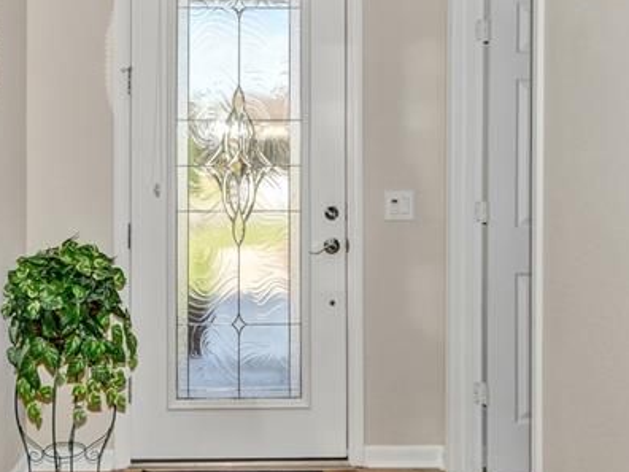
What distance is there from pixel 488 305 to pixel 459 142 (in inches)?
26.0

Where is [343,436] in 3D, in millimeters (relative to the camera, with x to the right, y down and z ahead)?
(112, 826, 3581)

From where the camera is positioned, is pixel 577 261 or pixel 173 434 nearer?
pixel 577 261

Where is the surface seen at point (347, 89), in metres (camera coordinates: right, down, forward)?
(0.13, -0.61, 3.43)

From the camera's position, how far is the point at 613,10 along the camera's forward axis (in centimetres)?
199

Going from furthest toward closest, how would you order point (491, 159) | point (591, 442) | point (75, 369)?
point (491, 159) → point (75, 369) → point (591, 442)

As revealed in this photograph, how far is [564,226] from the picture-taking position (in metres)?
2.30

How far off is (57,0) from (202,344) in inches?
60.5

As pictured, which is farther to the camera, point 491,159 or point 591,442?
point 491,159

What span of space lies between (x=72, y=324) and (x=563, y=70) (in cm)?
176

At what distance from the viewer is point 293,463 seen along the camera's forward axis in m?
3.55

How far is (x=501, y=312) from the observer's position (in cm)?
343

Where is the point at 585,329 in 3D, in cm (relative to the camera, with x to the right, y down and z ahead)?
(68, 23, 220)

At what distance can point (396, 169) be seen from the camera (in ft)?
11.4

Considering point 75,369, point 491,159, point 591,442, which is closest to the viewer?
point 591,442

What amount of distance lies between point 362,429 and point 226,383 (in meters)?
0.60

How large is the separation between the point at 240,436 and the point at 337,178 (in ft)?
3.75

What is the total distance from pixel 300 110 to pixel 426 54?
1.85 ft

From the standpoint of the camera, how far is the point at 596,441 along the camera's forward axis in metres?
2.16

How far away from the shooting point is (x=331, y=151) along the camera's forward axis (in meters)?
3.46

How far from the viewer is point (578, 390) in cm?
225

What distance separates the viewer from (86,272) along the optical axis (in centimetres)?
288
